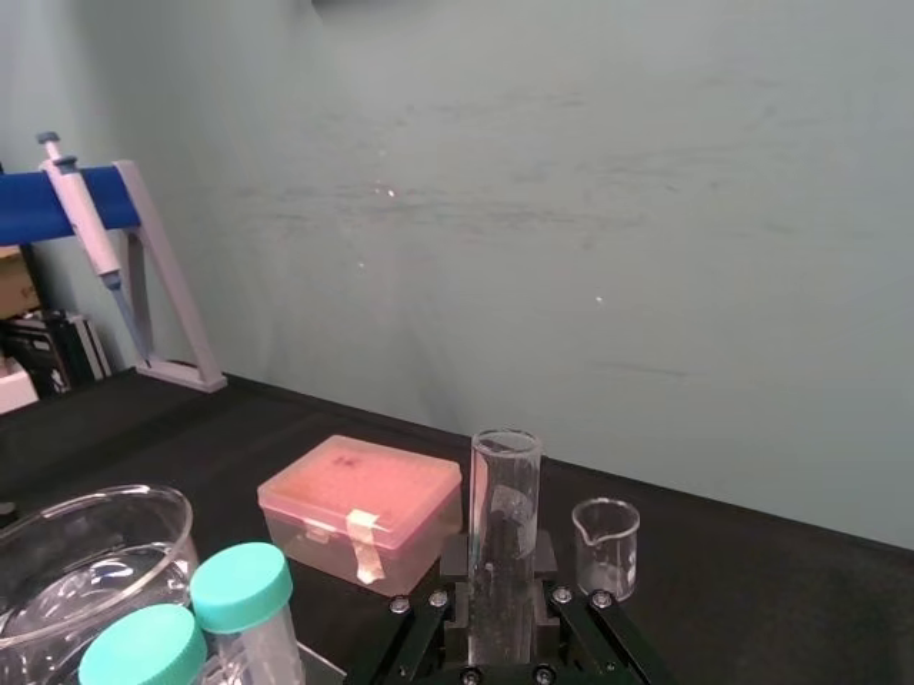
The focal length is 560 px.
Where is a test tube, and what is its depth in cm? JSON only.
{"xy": [243, 585], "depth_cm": 20.3}
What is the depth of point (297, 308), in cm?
106.3
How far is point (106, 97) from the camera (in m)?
1.163
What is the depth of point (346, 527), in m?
0.347
